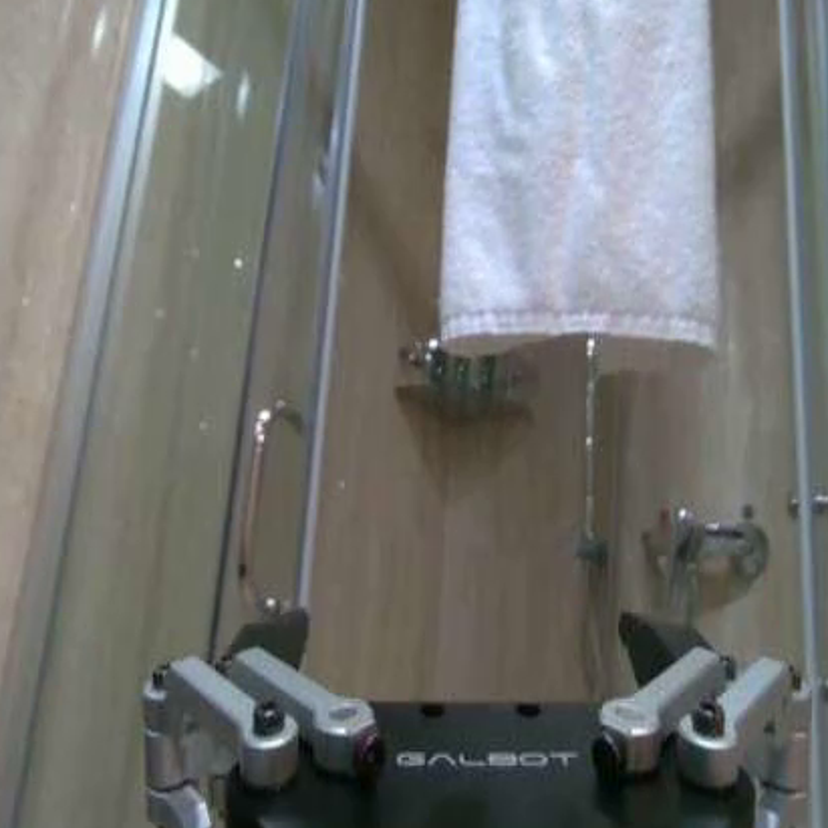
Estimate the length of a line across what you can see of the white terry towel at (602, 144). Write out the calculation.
Real size ≈ 20.6 cm
Opposite edges: (450, 144), (712, 144)
Size in the image = 712 − 450 = 262 px
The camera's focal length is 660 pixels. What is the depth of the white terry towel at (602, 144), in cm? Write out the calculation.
Depth = focal length × real size / size in the image = 660 × 20.6 / 262 = 51.9 cm
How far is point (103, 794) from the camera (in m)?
0.740
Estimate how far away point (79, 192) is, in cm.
89.9
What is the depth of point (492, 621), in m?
1.346
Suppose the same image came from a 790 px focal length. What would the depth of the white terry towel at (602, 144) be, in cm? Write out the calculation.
Depth = focal length × real size / size in the image = 790 × 20.6 / 262 = 62.1 cm
